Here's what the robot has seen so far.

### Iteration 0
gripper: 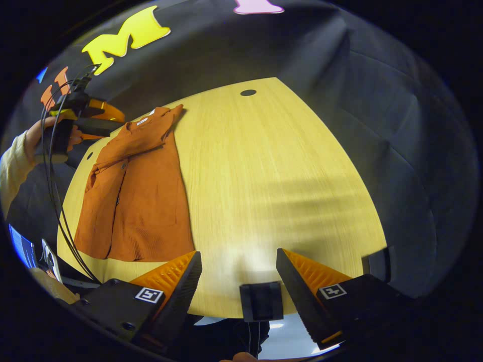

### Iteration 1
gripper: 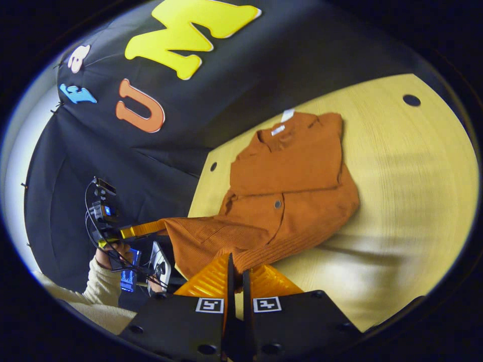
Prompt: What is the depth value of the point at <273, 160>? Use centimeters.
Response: approximately 47.4 cm

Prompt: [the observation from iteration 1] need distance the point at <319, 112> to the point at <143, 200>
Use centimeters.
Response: approximately 124.9 cm

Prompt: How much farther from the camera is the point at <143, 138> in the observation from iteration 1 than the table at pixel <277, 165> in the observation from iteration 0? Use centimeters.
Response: 46.5 cm

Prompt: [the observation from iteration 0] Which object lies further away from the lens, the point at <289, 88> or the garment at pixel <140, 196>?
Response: the point at <289, 88>

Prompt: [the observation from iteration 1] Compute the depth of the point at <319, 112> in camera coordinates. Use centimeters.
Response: approximately 42.0 cm

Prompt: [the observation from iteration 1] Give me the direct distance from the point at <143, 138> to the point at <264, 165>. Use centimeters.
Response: approximately 69.1 cm

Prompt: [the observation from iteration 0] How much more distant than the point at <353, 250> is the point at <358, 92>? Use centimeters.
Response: approximately 24.7 cm

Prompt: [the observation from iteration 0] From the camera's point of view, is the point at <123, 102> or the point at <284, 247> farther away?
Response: the point at <123, 102>

